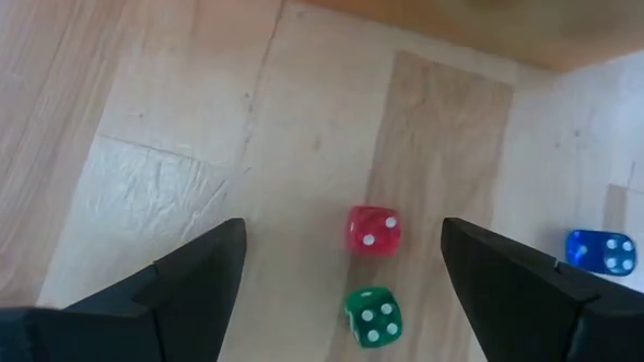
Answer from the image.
Gripper direction (vertical, image) to get closer to the tiny green die at <371, 306>: down.
Looking at the image, the small red die at <373, 231> is positioned relative to the tiny green die at <371, 306> in this vertical direction: up.
In image coordinates, the small blue translucent die at <601, 252> lies on the following side of the gripper: right.
direction to move the tiny green die at <371, 306> to reach the small blue translucent die at <601, 252>, left or right: right
In the photo, the small blue translucent die at <601, 252> appears, relative to the small red die at <373, 231>, more to the right.
